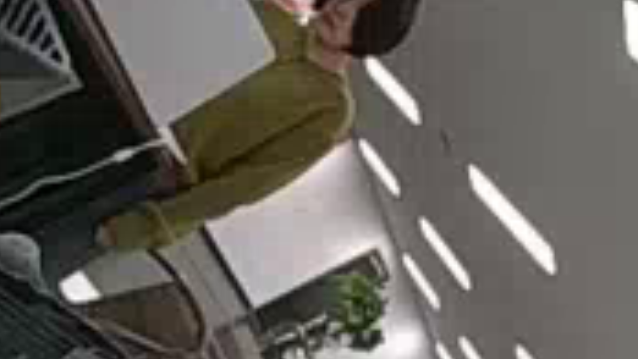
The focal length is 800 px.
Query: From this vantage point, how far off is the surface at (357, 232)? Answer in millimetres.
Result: 8296 millimetres
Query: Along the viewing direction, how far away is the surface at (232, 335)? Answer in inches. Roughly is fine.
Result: 307 inches
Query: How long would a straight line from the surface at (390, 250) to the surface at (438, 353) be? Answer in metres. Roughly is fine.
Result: 1.21 metres
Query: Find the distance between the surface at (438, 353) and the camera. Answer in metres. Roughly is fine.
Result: 8.32 metres
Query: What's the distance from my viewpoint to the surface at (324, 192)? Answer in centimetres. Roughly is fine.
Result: 827 centimetres
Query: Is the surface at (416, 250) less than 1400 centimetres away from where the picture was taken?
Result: yes
